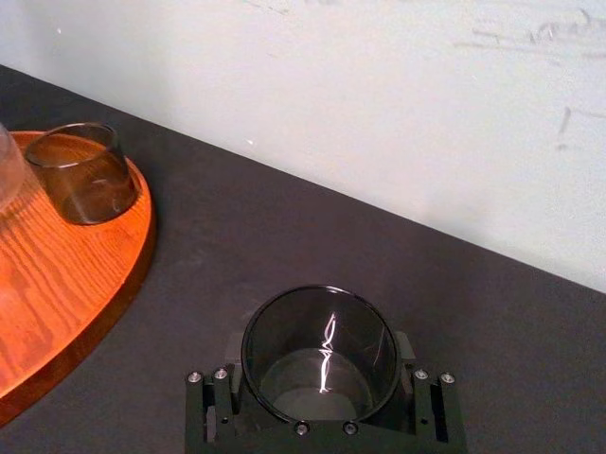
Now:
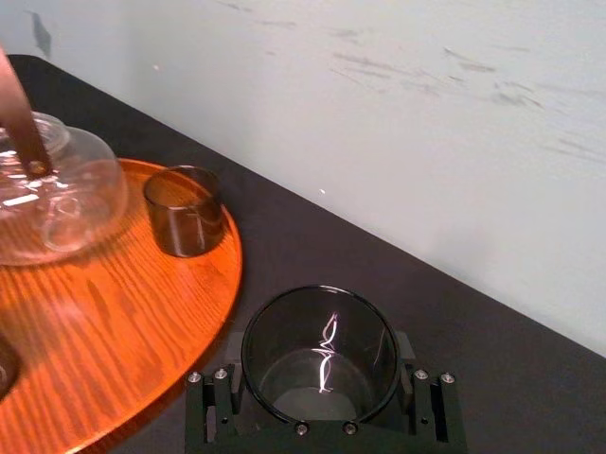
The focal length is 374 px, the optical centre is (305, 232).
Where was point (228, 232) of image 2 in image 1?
[140, 192]
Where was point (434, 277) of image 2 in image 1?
[370, 214]
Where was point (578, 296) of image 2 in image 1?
[518, 212]
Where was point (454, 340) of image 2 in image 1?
[390, 274]
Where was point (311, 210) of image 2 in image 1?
[238, 163]
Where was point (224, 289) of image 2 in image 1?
[133, 252]
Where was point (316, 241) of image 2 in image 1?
[242, 193]
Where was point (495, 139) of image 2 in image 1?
[408, 44]
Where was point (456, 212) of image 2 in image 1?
[384, 139]
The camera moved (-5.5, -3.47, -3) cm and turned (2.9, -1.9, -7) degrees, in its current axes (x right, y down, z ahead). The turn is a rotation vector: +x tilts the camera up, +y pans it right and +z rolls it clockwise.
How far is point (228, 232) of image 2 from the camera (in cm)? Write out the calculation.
Match in image 1: (140, 192)
Lens distortion: small
With the camera's turn undone = (140, 192) rotated by (-2.9, 1.9, 7) degrees = (160, 193)
Shift in x = 160 - 228 = -68 px
Pixels from centre = 160 - 305 = -145 px
Depth = (focal length * move right - pixels from centre * move ahead) / shift = (374 * (-5.5) - (-145) * (-3)) / (-68) = (-2057 - 435) / (-68) = -2492 / (-68) = 36.6 cm
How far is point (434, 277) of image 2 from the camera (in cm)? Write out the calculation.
Match in image 1: (370, 214)
Lens distortion: small
With the camera's turn undone = (370, 214) rotated by (-2.9, 1.9, 7) degrees = (383, 242)
Shift in x = 383 - 434 = -51 px
Pixels from centre = 383 - 305 = 78 px
Depth = (focal length * move right - pixels from centre * move ahead) / shift = (374 * (-5.5) - 78 * (-3)) / (-51) = (-2057 - (-234)) / (-51) = -1823 / (-51) = 35.7 cm
